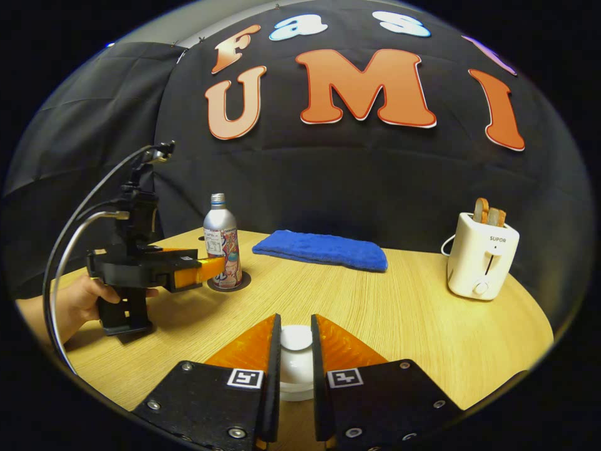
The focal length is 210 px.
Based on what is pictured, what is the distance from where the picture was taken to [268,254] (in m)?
0.565

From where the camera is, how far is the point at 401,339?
8.98 inches

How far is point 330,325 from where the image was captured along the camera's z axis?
0.127 meters

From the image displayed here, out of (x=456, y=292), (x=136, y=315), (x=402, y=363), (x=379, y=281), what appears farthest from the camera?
(x=379, y=281)

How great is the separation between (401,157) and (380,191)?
0.128 meters

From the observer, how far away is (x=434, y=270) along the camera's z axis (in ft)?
1.397

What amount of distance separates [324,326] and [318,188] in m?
0.524

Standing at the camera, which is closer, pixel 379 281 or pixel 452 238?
pixel 379 281

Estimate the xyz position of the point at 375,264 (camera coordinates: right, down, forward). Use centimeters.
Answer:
(18.7, 10.8, 46.2)

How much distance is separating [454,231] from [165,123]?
4.486 ft

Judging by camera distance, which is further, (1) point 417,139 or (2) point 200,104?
(2) point 200,104

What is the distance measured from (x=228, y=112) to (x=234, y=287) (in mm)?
715

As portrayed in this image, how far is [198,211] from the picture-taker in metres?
0.875

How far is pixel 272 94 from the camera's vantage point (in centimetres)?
54.2

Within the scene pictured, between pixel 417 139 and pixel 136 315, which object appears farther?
pixel 417 139

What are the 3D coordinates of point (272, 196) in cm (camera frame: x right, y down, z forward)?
(-9.6, -11.2, 68.3)

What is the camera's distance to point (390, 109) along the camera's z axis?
0.415 m

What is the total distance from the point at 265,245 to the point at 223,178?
393 millimetres

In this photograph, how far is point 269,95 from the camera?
54.6 centimetres

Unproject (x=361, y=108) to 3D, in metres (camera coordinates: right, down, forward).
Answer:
(0.172, -0.368, 0.452)

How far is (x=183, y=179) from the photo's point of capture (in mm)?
828

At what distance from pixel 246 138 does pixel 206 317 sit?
2.115 ft

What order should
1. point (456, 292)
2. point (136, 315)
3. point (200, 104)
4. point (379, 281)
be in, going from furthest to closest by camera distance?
point (200, 104) > point (379, 281) > point (456, 292) > point (136, 315)
